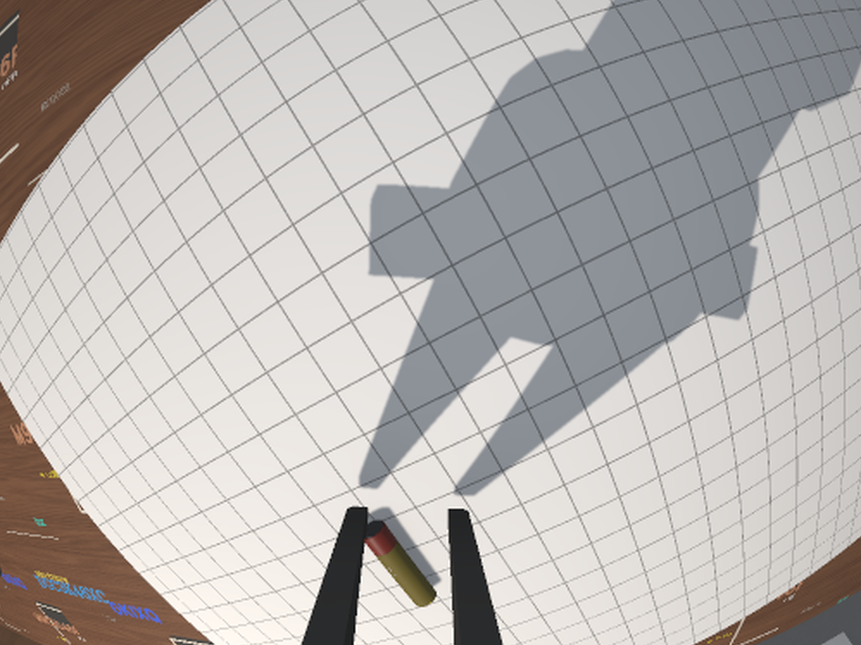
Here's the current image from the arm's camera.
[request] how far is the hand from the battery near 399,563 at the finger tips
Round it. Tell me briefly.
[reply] Distance from the claw tips to the battery near 399,563 is estimated at 1 in.
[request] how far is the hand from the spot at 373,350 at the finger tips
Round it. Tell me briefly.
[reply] Distance from the claw tips to the spot at 373,350 is estimated at 2 in.
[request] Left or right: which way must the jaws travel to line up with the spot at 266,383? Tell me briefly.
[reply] Horizontally, the spot at 266,383 is offset from the gripper to the left.
